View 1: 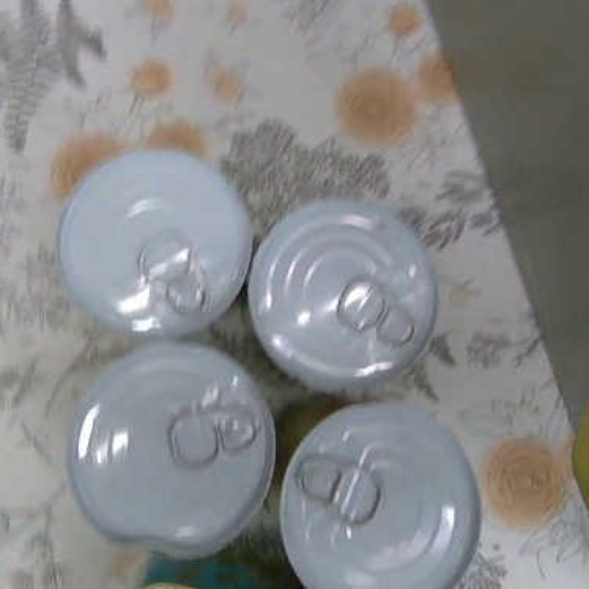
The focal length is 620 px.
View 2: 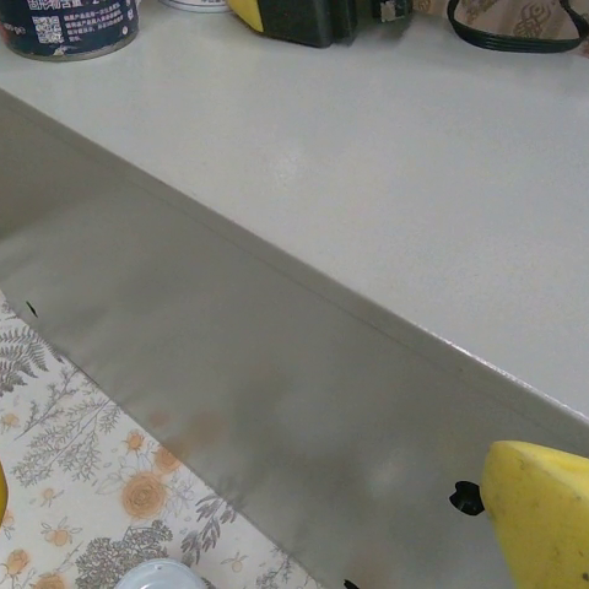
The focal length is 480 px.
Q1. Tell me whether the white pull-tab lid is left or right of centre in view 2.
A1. left

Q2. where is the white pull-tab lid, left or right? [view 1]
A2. left

